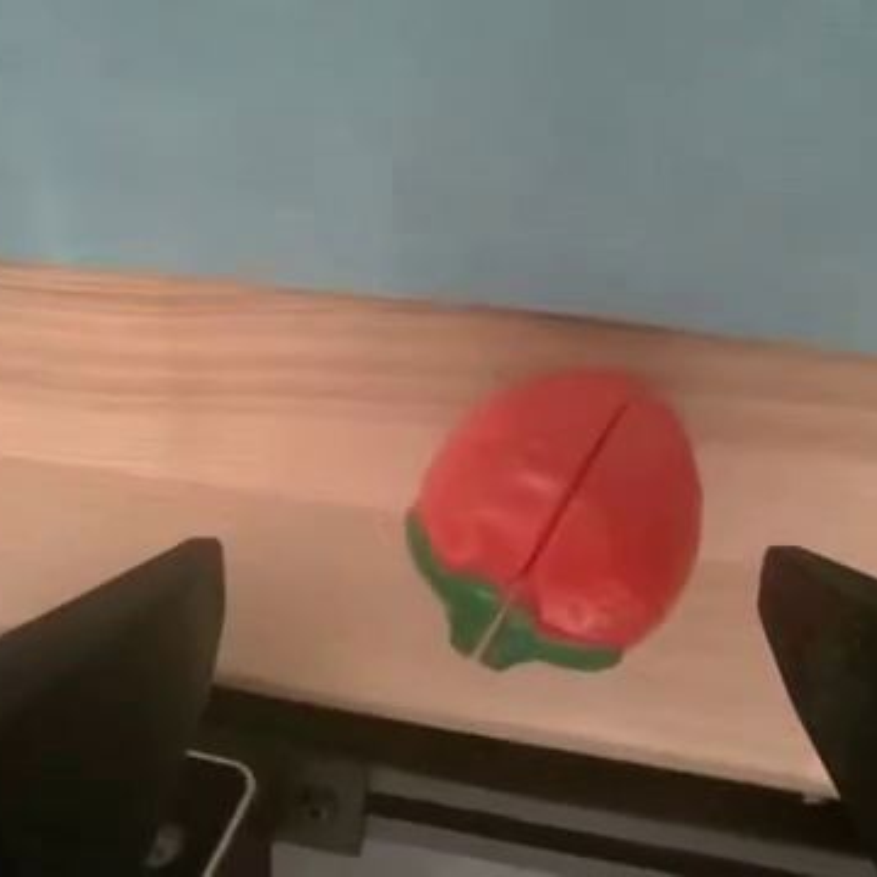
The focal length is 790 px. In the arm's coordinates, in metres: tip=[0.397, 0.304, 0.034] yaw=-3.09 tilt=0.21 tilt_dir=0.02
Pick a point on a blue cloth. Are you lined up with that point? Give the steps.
Blue cloth: pixel (456, 147)
Where the gripper would land: (507, 568)
Gap right in the image ~ -0.015 m
Gap up in the image ~ 0.055 m
Image right, in the arm's axes = (cos(yaw), sin(yaw)) = (cos(-3.09), sin(-3.09)) = (-0.999, -0.052)
Image up, in the arm's axes = (-sin(yaw), cos(yaw)) = (0.052, -0.999)
Move = gap right * image right + gap up * image up = -0.015 * (-0.999, -0.052) + 0.055 * (0.052, -0.999) = (0.018, -0.054) m
New position = tip + move = (0.397, 0.304) + (0.018, -0.054) = (0.415, 0.250) m
Distance to move = sqrt(0.018**2 + (-0.054)**2) = 0.057 m
Lined up (within 0.02 m)? 0.057 >= 0.02, so no
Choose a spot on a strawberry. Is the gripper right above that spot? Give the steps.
Strawberry: pixel (559, 517)
Where the gripper would land: (507, 568)
Gap right in the image ~ 0.006 m
Gap up in the image ~ 0.009 m
Image right, in the arm's axes = (cos(yaw), sin(yaw)) = (cos(-3.09), sin(-3.09)) = (-0.999, -0.052)
Image up, in the arm's axes = (-sin(yaw), cos(yaw)) = (0.052, -0.999)
Move = gap right * image right + gap up * image up = 0.006 * (-0.999, -0.052) + 0.009 * (0.052, -0.999) = (-0.006, -0.009) m
New position = tip + move = (0.397, 0.304) + (-0.006, -0.009) = (0.391, 0.295) m
Distance to move = sqrt((-0.006)**2 + (-0.009)**2) = 0.011 m
Lined up (within 0.02 m)? 0.011 < 0.02, so yes
